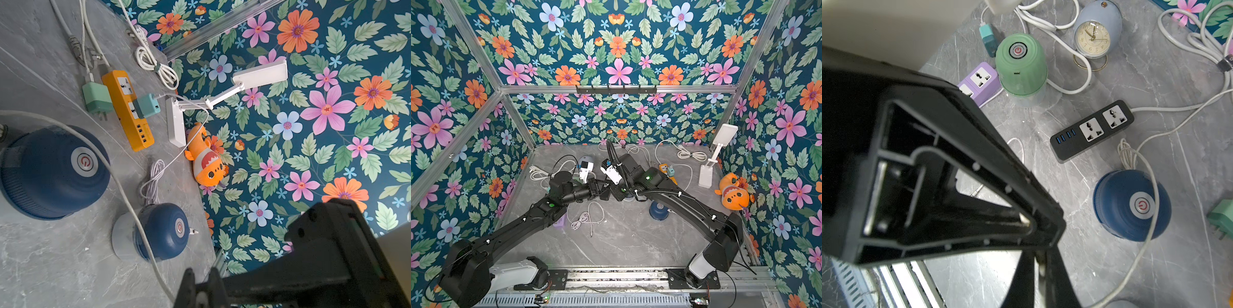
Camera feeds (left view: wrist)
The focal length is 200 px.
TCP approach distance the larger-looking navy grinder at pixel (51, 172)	90 mm.
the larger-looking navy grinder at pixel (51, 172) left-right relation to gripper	Left.
